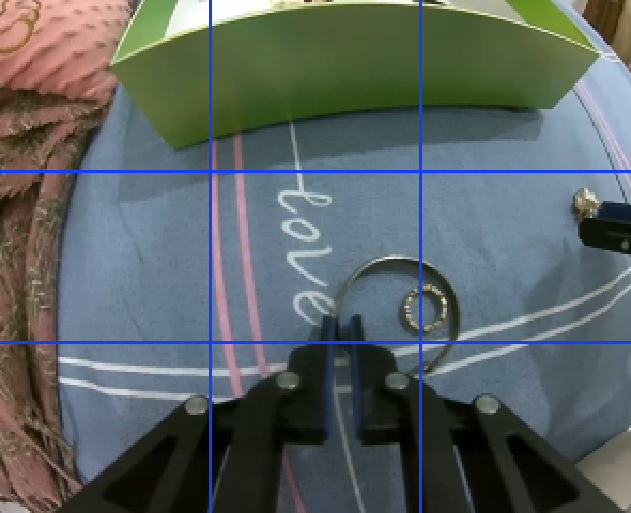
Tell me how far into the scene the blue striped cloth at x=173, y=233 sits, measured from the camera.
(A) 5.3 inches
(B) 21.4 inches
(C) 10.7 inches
(A) 5.3 inches
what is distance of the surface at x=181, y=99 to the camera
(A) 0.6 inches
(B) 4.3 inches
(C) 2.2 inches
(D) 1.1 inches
(B) 4.3 inches
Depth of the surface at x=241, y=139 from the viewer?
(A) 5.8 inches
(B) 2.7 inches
(A) 5.8 inches
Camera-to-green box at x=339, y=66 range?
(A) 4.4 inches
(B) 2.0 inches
(A) 4.4 inches
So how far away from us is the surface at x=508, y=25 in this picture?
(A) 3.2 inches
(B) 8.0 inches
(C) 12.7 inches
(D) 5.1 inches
(A) 3.2 inches
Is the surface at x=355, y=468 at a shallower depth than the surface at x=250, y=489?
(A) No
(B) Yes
(A) No
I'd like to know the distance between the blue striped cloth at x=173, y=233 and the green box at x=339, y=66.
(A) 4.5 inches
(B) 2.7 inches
(A) 4.5 inches
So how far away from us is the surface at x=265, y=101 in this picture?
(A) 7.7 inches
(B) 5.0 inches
(B) 5.0 inches
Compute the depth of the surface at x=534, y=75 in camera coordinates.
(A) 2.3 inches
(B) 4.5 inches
(B) 4.5 inches
